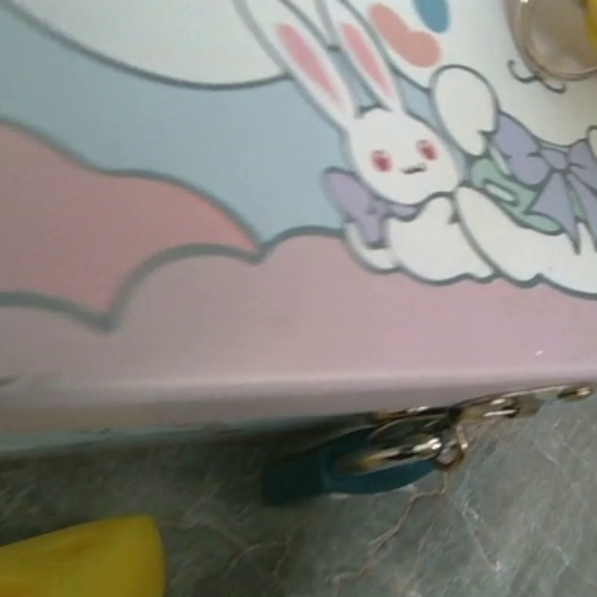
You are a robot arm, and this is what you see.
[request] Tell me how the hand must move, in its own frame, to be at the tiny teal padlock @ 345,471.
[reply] 8 millimetres left, then 8 millimetres up, then 7 millimetres forward.
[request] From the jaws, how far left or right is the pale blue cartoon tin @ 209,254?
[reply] 15 millimetres left.
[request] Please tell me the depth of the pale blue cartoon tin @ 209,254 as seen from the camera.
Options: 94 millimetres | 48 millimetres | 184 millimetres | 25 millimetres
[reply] 48 millimetres
